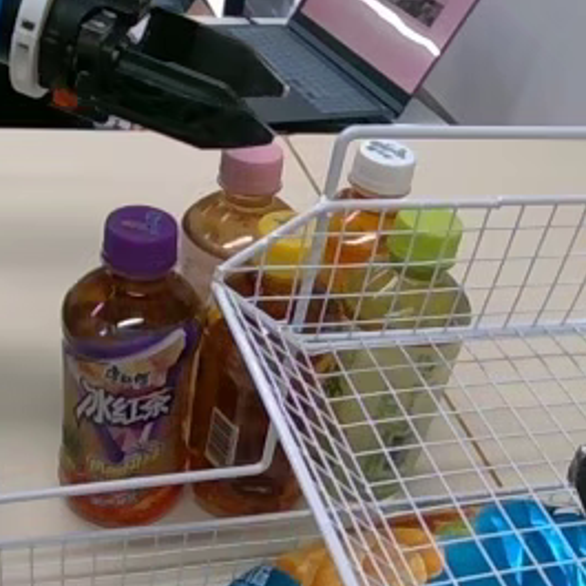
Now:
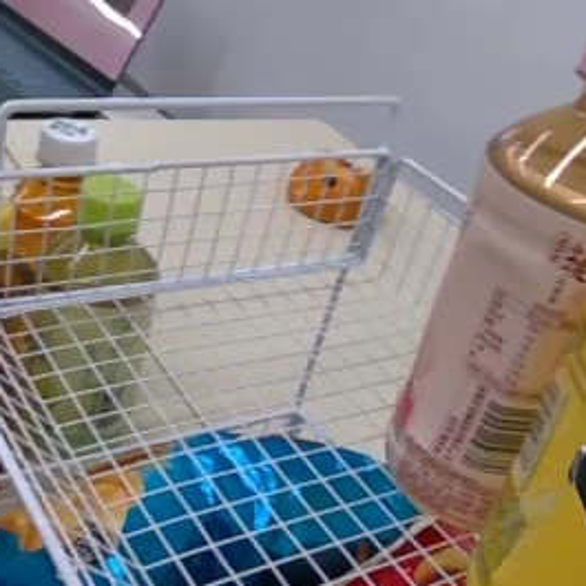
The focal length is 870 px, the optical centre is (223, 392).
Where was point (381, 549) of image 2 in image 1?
out of view
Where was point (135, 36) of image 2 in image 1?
[436, 49]
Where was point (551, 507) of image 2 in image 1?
out of view
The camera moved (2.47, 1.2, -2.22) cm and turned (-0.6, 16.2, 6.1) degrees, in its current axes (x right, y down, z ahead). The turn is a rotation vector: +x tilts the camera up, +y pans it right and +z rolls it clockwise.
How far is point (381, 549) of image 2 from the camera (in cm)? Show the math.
In image 1: out of view, so can't triangulate
Depth ≈ 33.5 cm
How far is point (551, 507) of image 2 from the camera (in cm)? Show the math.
In image 1: out of view, so can't triangulate
Depth ≈ 20.6 cm
